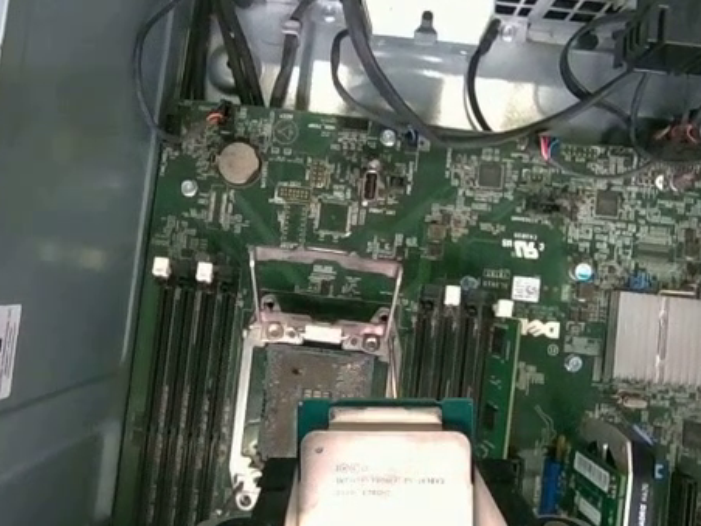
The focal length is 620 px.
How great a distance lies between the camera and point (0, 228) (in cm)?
18.1

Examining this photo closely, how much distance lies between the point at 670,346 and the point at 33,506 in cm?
27.5

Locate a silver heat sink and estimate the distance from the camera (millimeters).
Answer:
[661,337], 286 millimeters

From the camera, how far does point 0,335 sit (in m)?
0.190

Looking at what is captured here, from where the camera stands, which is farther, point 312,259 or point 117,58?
point 312,259

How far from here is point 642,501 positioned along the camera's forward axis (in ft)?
0.740

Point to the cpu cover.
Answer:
(324,332)

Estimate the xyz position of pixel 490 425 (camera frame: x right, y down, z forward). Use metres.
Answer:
(0.062, 0.072, 0.276)

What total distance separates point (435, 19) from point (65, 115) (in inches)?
5.29

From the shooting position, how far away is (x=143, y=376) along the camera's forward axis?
29.9cm

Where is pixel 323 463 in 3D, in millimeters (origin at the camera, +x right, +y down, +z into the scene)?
(-7, 50, 155)

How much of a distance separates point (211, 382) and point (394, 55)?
18.8 centimetres

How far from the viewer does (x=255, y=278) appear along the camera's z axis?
0.289m

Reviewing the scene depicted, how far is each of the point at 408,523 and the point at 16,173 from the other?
0.493ft

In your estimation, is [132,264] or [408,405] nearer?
[408,405]

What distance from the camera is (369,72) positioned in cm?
24.4

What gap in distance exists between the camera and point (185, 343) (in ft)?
0.975

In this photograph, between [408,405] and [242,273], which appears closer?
[408,405]

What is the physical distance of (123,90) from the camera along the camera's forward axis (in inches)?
10.08
